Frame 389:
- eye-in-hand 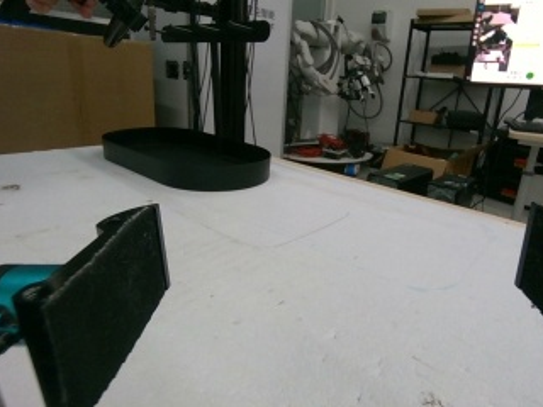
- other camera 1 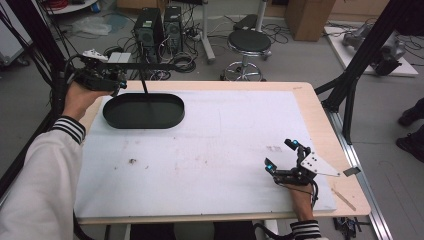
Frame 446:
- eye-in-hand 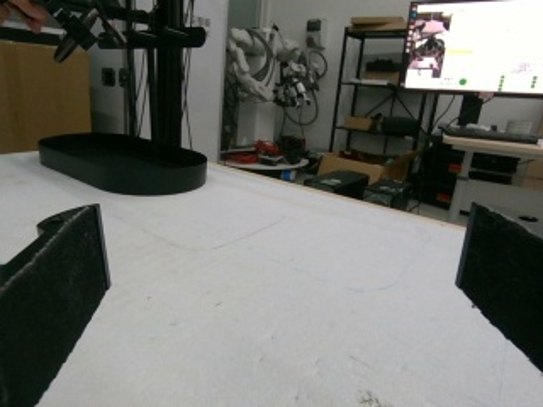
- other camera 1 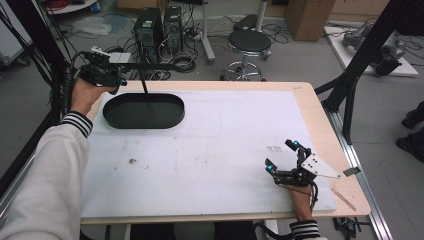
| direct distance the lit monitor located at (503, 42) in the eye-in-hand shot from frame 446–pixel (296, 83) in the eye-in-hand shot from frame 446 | 6 ft |
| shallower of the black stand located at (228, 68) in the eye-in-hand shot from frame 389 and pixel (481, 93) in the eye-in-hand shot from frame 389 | The black stand located at (228, 68) in the eye-in-hand shot from frame 389 |
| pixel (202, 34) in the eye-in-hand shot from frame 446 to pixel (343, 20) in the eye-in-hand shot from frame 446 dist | 10 ft |
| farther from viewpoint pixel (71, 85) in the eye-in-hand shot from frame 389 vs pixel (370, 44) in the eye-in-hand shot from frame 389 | Pixel (370, 44) in the eye-in-hand shot from frame 389 |
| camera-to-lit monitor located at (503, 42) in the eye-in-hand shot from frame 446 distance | 5 ft |
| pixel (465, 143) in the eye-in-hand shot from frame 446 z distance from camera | 4 ft |
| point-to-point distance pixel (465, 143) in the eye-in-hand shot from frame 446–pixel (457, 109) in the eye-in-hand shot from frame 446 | 6 ft |
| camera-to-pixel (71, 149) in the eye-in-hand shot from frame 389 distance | 2 ft |
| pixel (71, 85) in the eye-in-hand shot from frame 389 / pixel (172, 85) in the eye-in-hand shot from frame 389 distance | 3 ft |
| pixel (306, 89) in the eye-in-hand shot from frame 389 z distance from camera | 10 ft |
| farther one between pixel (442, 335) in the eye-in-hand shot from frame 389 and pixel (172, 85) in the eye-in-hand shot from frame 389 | Pixel (172, 85) in the eye-in-hand shot from frame 389 |
